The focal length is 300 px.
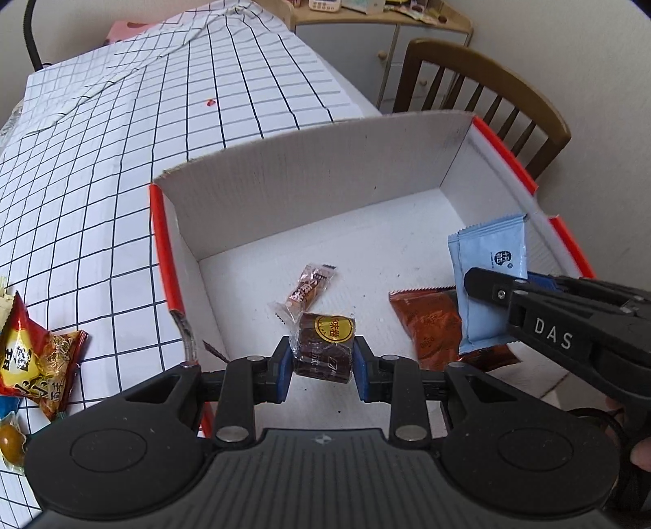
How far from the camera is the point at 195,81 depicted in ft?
1.338

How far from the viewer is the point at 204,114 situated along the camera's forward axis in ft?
1.194

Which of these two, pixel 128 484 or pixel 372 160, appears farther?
pixel 372 160

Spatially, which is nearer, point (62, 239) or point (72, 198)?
point (62, 239)

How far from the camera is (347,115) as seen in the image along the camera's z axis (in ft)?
1.229

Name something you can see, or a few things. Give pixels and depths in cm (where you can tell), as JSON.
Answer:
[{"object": "red-and-gold snack bag", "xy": [36, 349]}, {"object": "white grid-pattern cloth", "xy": [121, 162], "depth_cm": 31.7}, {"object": "small clear-wrapped brown candy bar", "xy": [307, 291]}, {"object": "white cardboard box", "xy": [309, 191], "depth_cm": 24.9}, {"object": "orange-red foil packet", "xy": [431, 325], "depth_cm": 22.0}, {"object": "dark brown wrapped cake", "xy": [324, 346], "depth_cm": 13.9}]

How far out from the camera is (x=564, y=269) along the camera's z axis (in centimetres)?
19.0

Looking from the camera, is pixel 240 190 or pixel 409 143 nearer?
pixel 240 190

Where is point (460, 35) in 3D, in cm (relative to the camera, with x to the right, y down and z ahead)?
(43.0, -73.3, 66.2)

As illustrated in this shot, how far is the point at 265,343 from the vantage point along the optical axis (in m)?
0.237

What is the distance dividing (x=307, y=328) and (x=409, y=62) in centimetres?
75.0

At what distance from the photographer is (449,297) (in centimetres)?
22.6

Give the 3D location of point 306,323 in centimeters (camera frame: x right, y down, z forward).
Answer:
(-0.8, 2.6, 14.8)

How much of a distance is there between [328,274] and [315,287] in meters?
0.019

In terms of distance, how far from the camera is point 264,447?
2.18 inches

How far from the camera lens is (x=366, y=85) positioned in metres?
0.756

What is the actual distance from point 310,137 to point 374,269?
0.426ft

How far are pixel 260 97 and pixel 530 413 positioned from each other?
46.2 cm
